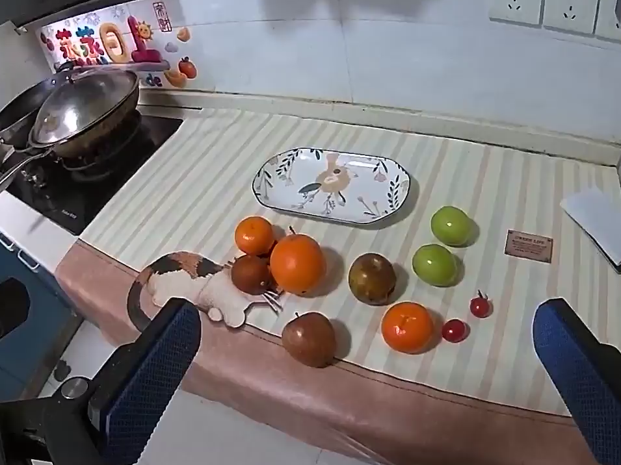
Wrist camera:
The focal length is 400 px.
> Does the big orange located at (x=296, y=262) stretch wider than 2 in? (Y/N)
Y
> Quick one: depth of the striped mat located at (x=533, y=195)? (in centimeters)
65.3
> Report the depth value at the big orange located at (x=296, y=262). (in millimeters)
529
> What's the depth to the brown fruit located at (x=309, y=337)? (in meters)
0.459
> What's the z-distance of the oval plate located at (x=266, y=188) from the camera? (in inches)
28.0
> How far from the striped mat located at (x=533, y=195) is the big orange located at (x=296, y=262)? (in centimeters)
41.0
